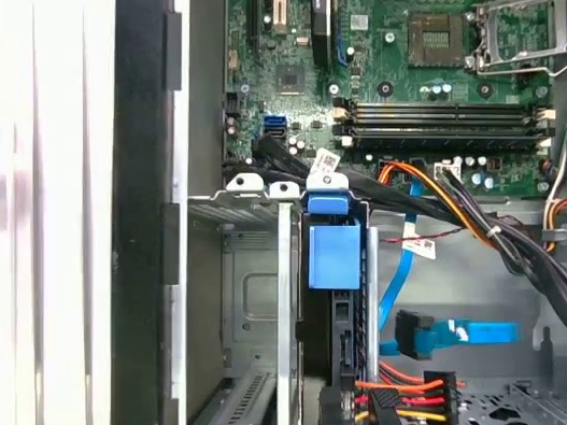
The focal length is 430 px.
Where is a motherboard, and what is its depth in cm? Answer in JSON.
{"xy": [356, 69], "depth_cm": 32.2}
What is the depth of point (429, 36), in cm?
32.4
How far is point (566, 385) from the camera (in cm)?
30.6
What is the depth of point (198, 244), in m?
0.267
